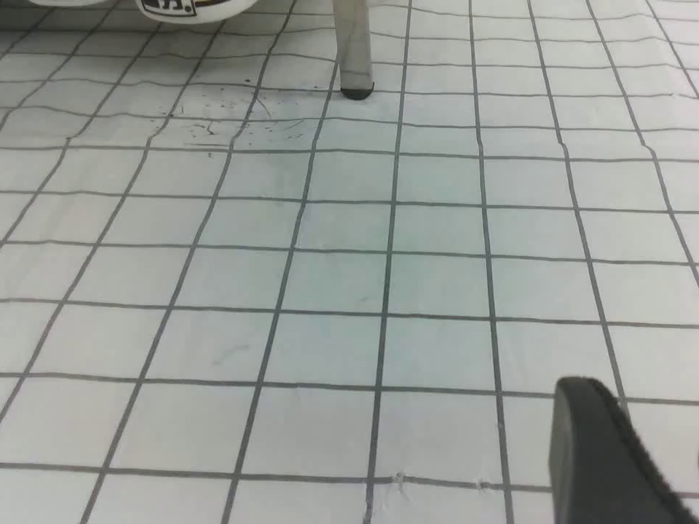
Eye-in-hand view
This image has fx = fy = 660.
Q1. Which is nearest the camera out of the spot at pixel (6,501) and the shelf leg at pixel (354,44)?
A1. the spot at pixel (6,501)

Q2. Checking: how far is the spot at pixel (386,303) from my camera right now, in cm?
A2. ~29.9 cm

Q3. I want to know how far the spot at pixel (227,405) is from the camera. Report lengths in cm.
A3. ~26.4 cm

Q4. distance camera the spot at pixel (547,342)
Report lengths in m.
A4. ~0.278 m

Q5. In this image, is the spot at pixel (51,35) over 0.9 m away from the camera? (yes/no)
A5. no

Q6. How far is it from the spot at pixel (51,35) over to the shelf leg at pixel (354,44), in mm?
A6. ~248 mm

